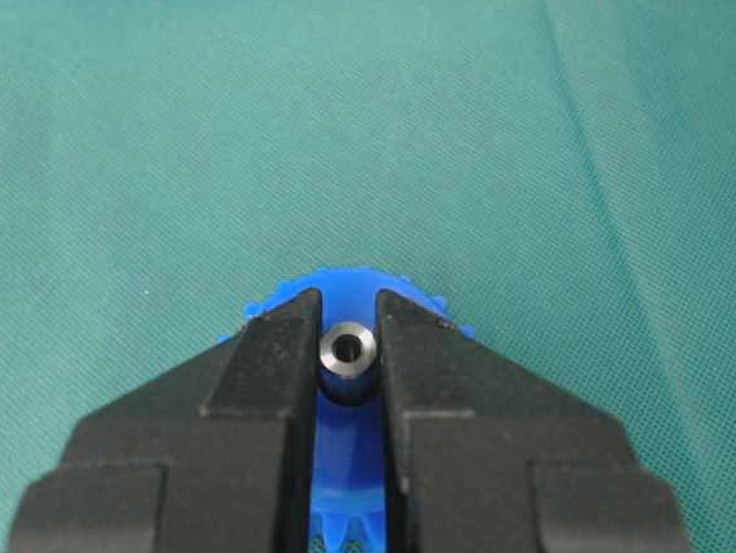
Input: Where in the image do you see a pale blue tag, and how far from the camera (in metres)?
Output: No pale blue tag in view, so I can't say.
